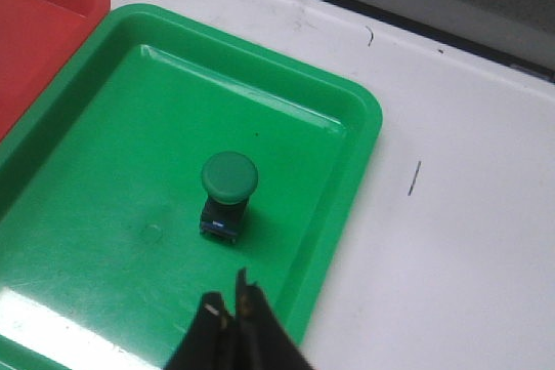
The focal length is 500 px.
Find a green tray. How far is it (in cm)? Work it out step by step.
Pixel: (54, 255)
Opposite edges: (2, 143), (313, 306)
Apparent size = sqrt((313 - 2)^2 + (306 - 143)^2) = 351 px
Physical size ≈ 25.7 cm
Depth = focal length * physical size / apparent size = 500 * 25.7 / 351 = 36.6 cm
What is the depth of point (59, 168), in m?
0.406
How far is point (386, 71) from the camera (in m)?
0.489
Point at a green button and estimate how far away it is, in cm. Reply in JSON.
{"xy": [227, 190], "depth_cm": 32.5}
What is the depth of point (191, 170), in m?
0.417
